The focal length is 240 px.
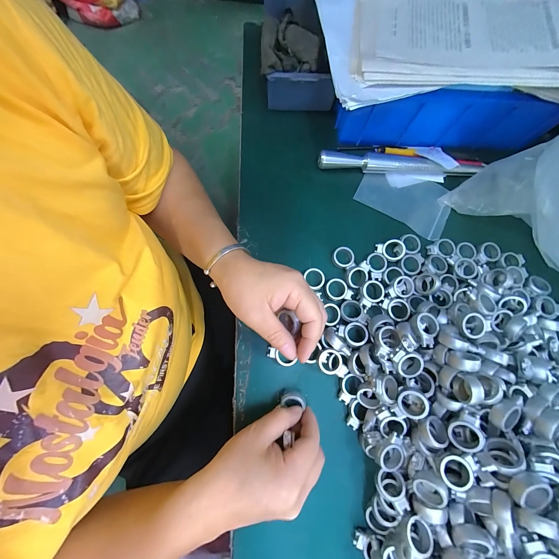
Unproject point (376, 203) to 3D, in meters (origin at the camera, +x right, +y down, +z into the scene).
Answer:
(0.126, -0.099, 0.315)

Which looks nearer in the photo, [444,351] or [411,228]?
[444,351]

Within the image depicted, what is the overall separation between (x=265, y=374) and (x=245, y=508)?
111 mm

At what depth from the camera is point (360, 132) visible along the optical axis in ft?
1.029

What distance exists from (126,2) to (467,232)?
2.468 metres

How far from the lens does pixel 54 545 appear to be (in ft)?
0.520

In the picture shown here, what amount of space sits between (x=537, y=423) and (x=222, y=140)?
4.617ft

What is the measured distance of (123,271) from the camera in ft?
0.572

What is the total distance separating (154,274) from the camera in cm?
20.4

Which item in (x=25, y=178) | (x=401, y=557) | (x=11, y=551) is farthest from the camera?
(x=401, y=557)

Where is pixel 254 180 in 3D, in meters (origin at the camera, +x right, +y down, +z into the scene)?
(-0.034, -0.134, 0.327)

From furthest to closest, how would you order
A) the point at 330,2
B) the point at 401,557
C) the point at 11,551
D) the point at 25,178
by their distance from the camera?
1. the point at 330,2
2. the point at 401,557
3. the point at 11,551
4. the point at 25,178

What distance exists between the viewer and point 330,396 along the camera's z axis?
27.3cm

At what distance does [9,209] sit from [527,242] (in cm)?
48.1

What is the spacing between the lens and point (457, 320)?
0.257m

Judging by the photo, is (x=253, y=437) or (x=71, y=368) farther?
(x=253, y=437)

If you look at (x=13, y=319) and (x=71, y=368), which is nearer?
(x=13, y=319)

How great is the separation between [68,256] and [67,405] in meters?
0.101

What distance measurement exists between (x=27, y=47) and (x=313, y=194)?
268mm

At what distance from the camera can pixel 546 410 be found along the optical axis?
0.208 metres

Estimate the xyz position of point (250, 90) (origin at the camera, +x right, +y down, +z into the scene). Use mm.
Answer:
(-44, -281, 362)

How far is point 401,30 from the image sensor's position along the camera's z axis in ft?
0.805

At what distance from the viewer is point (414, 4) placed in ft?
0.832
